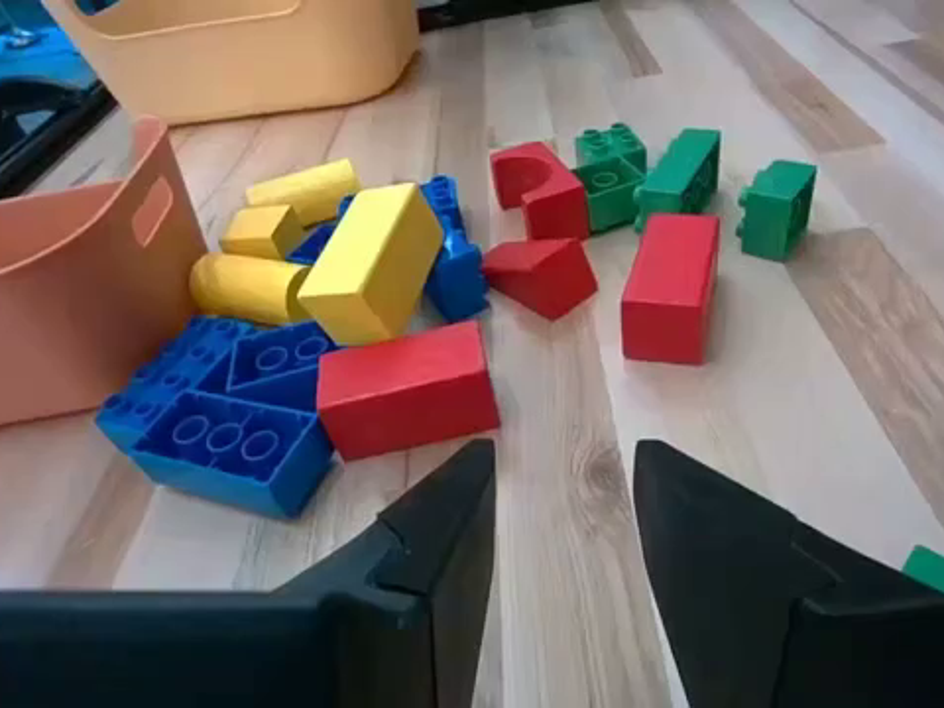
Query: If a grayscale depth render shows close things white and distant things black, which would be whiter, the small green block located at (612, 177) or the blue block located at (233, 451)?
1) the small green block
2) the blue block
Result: 2
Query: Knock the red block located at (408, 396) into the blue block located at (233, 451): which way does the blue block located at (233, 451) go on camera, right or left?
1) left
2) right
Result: 1
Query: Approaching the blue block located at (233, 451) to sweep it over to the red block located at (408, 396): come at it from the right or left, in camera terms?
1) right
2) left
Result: 2
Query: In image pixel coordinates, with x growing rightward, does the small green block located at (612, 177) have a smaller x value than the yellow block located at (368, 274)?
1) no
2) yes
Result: 1
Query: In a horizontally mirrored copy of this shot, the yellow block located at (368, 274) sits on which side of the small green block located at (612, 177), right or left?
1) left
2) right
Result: 2
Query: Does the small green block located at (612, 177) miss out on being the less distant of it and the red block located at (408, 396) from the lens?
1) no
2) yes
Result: 2
